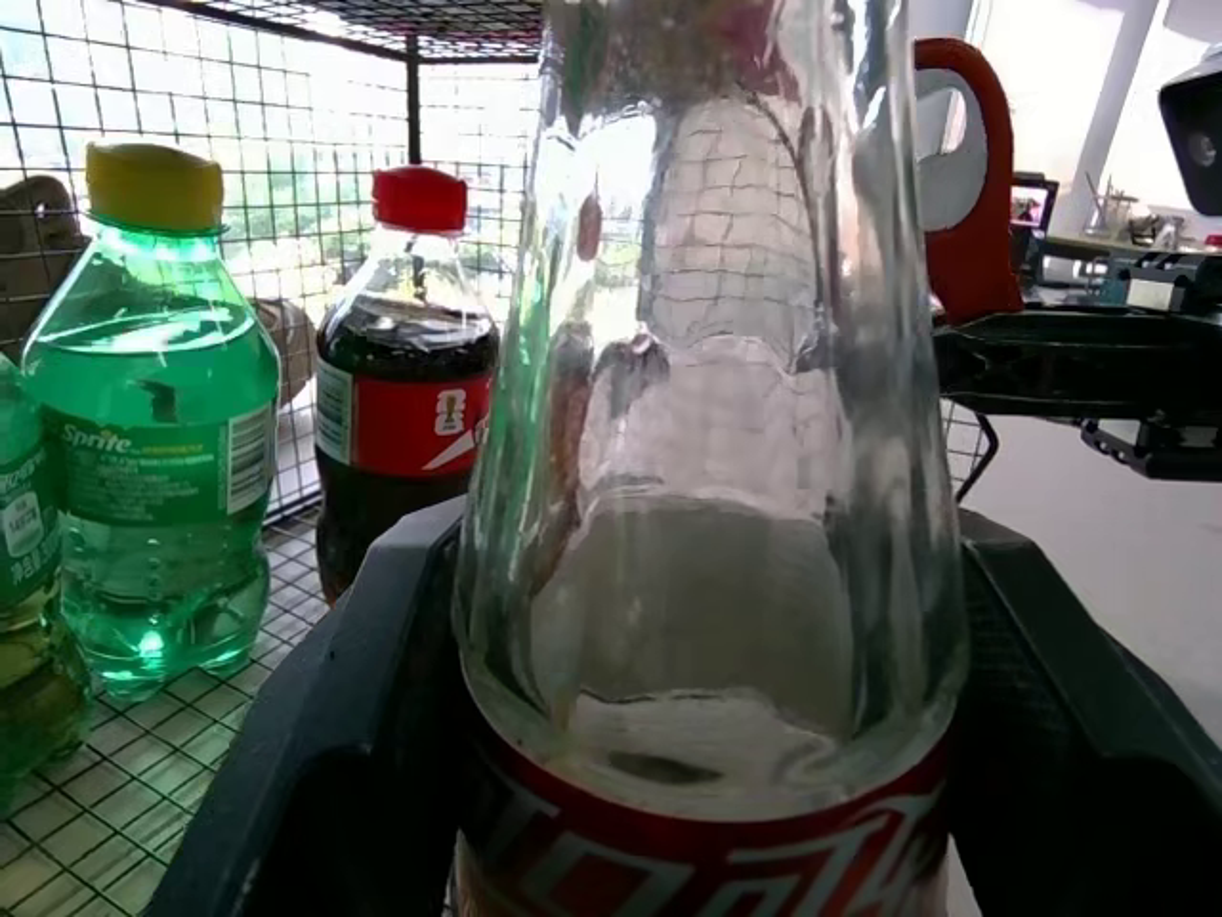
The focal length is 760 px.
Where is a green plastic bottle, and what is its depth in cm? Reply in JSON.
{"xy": [144, 419], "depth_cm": 18.6}
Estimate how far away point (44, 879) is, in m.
0.172
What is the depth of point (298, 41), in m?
0.321
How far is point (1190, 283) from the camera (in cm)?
18.1
